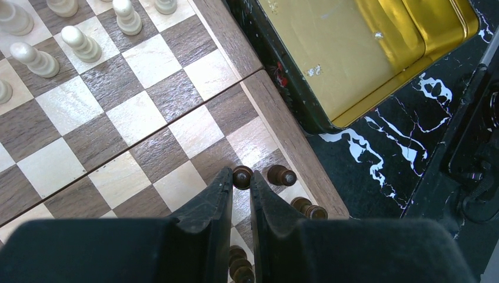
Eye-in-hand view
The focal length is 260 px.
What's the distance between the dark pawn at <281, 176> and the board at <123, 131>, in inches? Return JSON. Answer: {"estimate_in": 4.4}
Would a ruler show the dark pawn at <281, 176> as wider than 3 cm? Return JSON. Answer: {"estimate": false}
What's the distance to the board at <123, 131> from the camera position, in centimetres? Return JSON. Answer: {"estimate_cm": 17.3}
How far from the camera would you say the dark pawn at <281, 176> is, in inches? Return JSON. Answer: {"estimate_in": 6.8}
